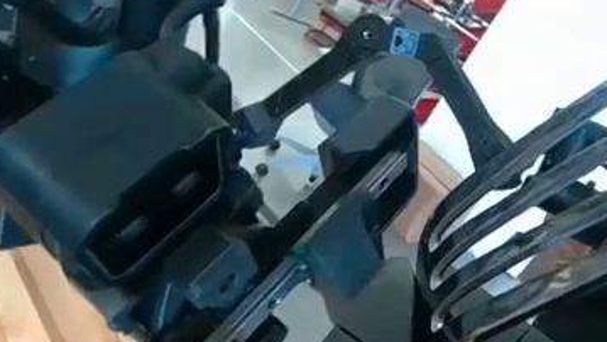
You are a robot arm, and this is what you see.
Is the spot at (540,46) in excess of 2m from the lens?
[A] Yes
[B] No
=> A
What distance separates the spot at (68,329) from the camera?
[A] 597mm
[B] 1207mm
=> A
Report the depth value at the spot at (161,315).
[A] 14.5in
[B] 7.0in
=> B
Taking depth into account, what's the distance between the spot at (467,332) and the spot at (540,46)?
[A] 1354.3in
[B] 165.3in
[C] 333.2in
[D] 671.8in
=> B
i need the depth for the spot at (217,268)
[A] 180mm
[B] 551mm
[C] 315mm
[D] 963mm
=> A
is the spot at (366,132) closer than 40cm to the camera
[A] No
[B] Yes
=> B
